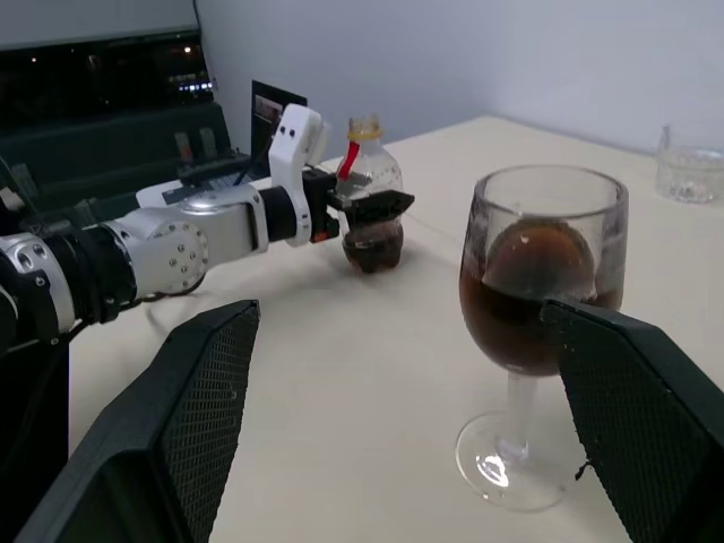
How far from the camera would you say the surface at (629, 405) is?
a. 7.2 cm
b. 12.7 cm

a

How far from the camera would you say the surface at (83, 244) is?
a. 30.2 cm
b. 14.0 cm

a

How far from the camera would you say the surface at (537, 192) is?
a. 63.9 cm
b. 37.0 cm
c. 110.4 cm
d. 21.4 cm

d

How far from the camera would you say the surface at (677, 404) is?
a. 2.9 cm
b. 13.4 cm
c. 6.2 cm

c

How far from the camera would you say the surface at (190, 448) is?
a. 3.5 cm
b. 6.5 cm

b

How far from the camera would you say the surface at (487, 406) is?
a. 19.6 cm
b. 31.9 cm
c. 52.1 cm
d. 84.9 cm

b

